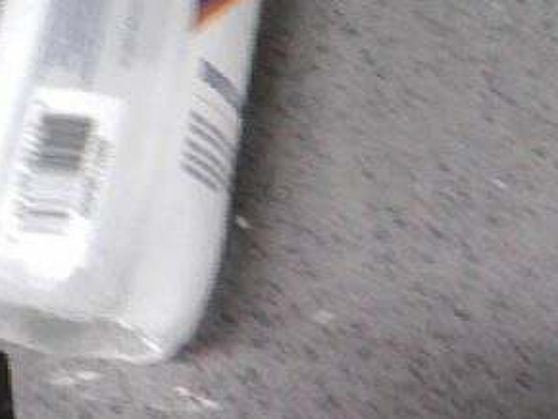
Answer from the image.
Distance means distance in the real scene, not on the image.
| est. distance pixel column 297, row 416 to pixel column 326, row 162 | 8.0 cm |
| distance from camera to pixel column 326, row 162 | 30.5 cm |
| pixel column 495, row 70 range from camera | 31.3 cm |
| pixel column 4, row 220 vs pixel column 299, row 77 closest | pixel column 4, row 220 |
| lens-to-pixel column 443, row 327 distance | 28.1 cm |
